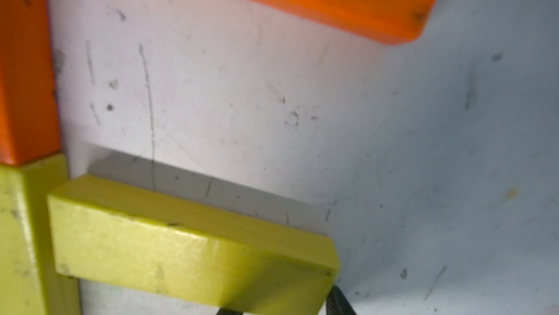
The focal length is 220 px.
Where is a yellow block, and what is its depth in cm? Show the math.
Pixel: (134, 238)
Opposite edges: (50, 219), (334, 280)
Size in pixels = sqrt((334 - 50)^2 + (280 - 219)^2) = 290 px
True size ≈ 8.7 cm
Depth = focal length * true size / size in pixels = 220 * 8.7 / 290 = 6.6 cm
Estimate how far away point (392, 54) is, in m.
0.063
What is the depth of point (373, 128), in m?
0.070
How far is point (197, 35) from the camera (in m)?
0.060
